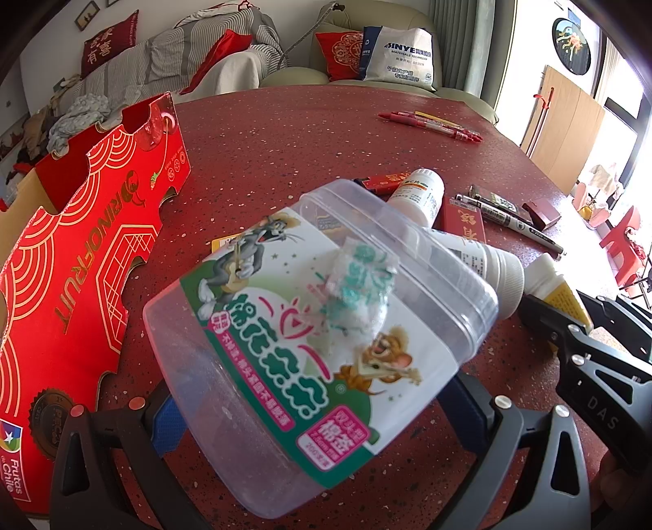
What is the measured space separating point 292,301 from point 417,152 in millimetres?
251

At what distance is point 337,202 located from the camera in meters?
0.077

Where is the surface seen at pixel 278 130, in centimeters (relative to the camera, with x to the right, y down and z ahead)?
(-4.9, -17.8, 26.1)

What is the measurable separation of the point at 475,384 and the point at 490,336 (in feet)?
0.197

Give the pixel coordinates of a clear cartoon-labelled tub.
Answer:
(309, 326)

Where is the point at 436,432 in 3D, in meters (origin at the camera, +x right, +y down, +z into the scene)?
(0.054, 0.071, 0.091)

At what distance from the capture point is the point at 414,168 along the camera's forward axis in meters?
0.213

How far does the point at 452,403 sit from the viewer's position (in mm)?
78

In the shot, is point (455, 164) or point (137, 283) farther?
point (455, 164)

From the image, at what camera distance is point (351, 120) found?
0.286 metres

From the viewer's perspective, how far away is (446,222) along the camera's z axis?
0.154 meters

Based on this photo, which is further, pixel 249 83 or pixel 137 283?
pixel 249 83

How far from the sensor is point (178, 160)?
181mm

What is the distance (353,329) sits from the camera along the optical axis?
0.199 feet

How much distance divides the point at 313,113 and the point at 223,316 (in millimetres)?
335

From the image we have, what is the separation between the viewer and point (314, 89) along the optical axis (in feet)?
1.309

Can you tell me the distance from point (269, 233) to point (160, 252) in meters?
0.123

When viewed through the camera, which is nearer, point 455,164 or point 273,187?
point 273,187
